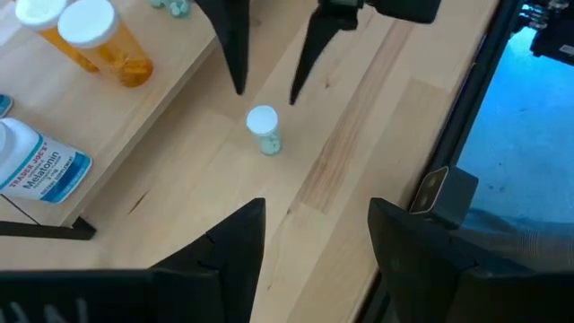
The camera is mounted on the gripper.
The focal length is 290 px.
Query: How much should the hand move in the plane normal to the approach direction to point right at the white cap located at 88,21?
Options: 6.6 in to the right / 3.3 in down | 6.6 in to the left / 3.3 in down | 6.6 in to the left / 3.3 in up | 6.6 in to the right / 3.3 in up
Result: 6.6 in to the left / 3.3 in up
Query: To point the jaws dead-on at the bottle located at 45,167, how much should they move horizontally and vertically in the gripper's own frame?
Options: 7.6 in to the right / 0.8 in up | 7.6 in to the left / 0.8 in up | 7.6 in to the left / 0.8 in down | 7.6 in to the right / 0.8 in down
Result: 7.6 in to the left / 0.8 in down
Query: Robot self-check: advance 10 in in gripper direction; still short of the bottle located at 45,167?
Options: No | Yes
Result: No
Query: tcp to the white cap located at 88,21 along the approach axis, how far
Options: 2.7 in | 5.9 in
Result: 5.9 in
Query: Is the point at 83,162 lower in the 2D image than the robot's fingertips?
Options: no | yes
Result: no
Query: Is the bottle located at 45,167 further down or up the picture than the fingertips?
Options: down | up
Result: up
